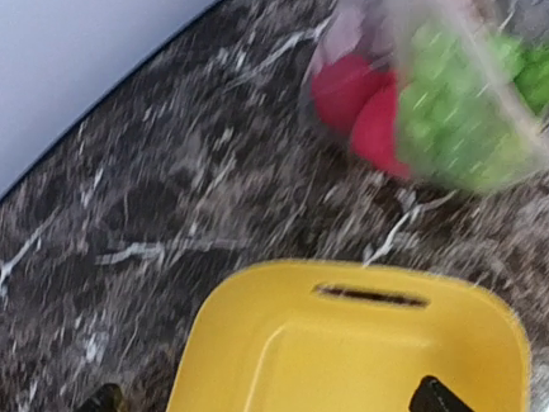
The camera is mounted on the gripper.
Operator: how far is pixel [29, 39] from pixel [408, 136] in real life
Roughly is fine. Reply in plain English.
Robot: 42 cm or so.
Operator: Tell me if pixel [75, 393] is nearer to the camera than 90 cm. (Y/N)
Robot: Y
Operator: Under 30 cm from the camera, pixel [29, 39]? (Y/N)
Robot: N
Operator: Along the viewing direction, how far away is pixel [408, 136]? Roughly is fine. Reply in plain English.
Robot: Looks like 25 cm.
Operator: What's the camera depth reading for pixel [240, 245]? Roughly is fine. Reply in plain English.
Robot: Roughly 41 cm.
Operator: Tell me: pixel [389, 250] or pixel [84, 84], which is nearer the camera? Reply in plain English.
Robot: Pretty sure it's pixel [389, 250].
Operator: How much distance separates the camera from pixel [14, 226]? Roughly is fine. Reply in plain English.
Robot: It's 47 cm away.
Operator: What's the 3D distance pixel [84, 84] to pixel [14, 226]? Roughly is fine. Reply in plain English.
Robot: I get 20 cm.
